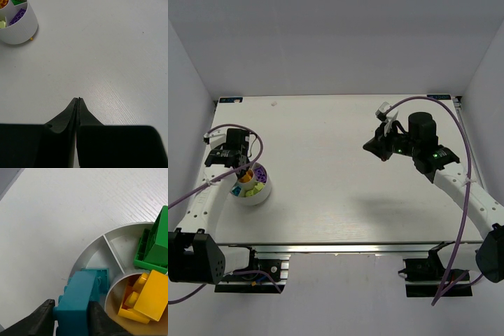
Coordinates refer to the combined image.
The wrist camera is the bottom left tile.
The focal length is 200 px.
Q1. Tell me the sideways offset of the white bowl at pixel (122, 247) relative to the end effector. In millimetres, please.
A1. 59 mm right

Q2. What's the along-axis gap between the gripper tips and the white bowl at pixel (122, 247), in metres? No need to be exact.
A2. 0.12 m

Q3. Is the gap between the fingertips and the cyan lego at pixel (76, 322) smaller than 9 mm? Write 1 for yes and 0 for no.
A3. 0

